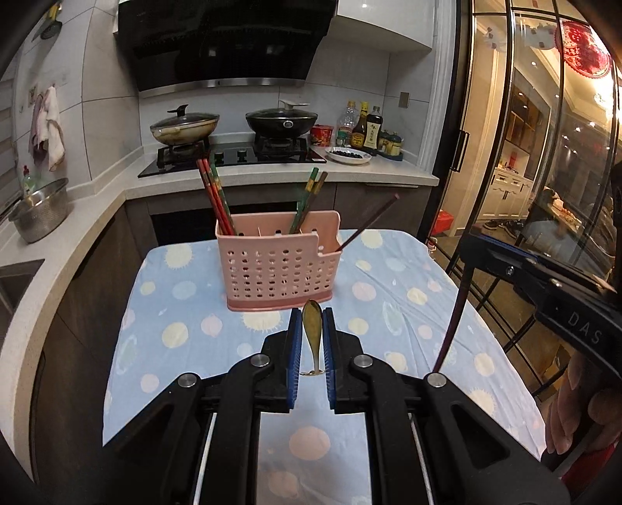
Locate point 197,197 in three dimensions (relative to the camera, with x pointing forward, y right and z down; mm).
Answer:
(750, -397, -187)

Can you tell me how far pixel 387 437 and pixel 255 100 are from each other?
138.1cm

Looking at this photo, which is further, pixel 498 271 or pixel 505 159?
pixel 505 159

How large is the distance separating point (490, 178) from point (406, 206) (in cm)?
42.4

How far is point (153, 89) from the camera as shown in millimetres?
798

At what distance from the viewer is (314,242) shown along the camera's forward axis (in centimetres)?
32.9

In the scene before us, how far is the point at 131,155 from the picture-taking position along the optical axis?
857mm

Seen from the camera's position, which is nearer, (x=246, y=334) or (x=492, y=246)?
(x=492, y=246)

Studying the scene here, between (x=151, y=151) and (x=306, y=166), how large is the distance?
0.933m

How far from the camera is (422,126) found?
99.5 cm

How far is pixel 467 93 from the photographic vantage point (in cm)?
76.5

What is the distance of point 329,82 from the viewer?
111.7 centimetres

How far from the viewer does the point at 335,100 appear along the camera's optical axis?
3.914 feet

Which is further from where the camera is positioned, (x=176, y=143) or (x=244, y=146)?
(x=244, y=146)

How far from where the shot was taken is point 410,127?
42.68 inches

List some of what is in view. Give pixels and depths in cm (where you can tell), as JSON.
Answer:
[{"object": "small gold spoon", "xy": [313, 334], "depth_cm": 11.9}, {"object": "pink perforated utensil holder", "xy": [278, 264], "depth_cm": 33.6}, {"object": "blue spotted cloth", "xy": [187, 311], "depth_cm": 35.6}, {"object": "steel bowl", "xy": [39, 210]}]

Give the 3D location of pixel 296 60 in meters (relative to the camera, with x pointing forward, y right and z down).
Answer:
(0.892, -0.074, -0.932)

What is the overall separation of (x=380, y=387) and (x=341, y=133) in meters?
1.325
